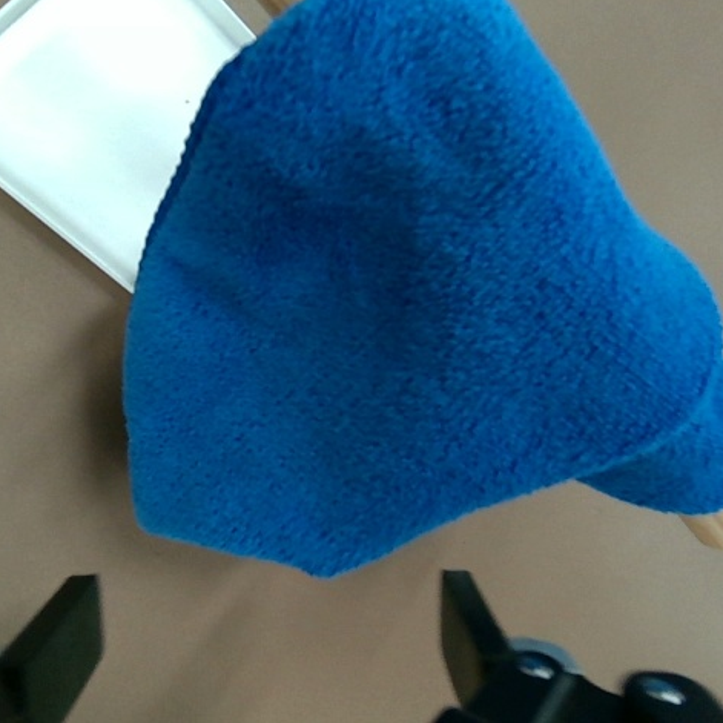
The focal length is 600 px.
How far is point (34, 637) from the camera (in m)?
0.120
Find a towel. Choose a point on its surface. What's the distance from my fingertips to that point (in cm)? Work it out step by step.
Where the fingertips would meet: pixel (272, 586), depth ≈ 16.4 cm
Towel: pixel (409, 316), depth ≈ 11.8 cm
Forward = object depth - fingertip depth = 11.8 - 16.4 = -4.6 cm
Right of the fingertips ≈ 3.0 cm
Down from the fingertips ≈ -7.1 cm
Total distance = sqrt(forward^2 + right^2 + down^2) = sqrt((-4.6)^2 + 3.0^2 + (-7.1)^2) = 9.0 cm
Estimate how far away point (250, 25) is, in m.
0.234
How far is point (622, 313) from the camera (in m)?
0.111
